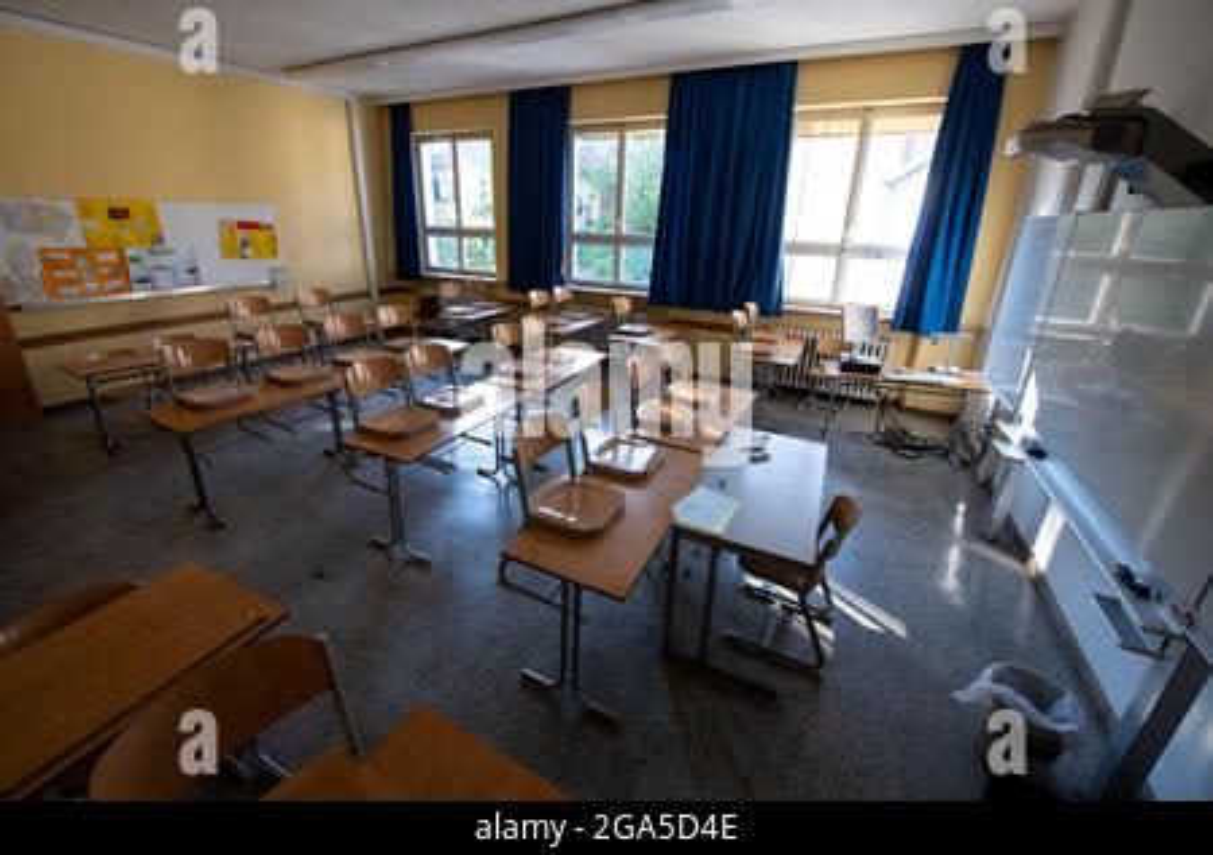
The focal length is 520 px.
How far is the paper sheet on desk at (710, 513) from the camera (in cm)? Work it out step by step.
Endpoints: (674, 504), (732, 520)
Physical span ≈ 22.0 cm
Apparent span = sqrt((732 - 674)^2 + (520 - 504)^2) = 60 px
Depth = focal length * physical span / apparent span = 520 * 22.0 / 60 = 190.7 cm
